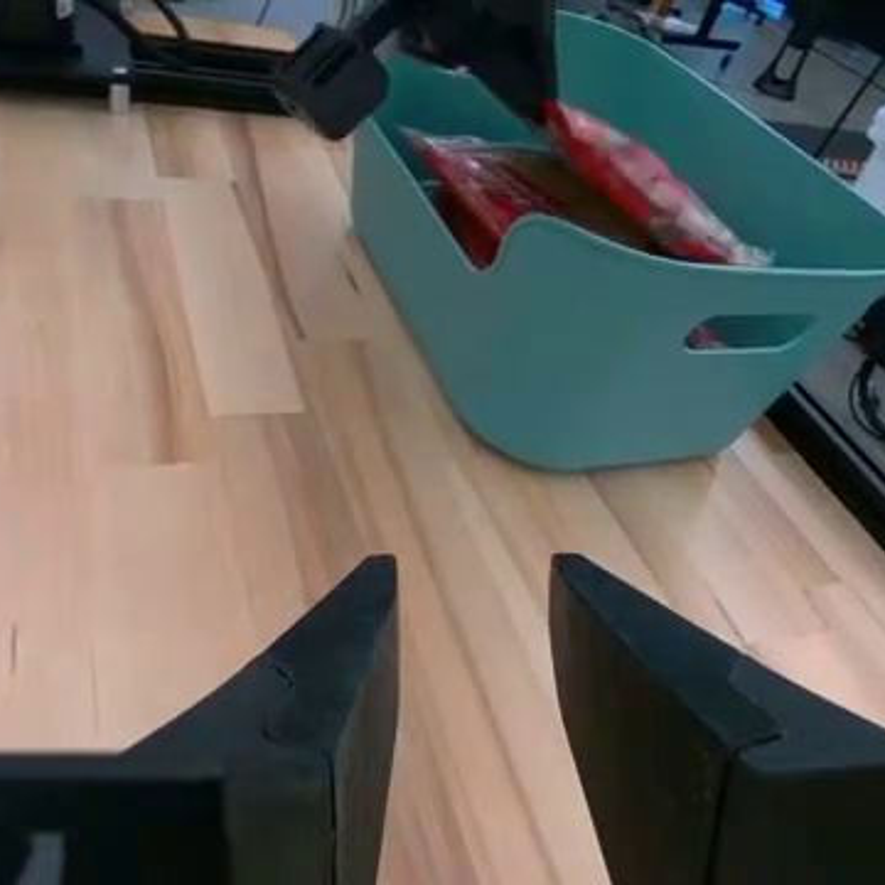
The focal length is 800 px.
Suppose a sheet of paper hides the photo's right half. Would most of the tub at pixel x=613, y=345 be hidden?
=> Yes
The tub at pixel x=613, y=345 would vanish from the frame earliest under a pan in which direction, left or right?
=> Left
